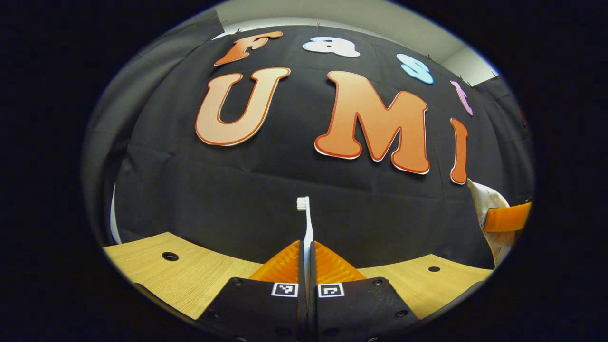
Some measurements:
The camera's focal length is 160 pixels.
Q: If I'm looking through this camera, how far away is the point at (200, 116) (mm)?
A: around 397 millimeters
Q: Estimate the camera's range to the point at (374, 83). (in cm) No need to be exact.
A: around 40 centimeters
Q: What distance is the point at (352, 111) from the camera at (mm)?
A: around 370 millimeters
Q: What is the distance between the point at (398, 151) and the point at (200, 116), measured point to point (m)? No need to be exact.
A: around 0.64 meters
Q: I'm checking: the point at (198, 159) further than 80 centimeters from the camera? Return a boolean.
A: false
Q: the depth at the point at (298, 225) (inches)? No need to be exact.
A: around 15 inches
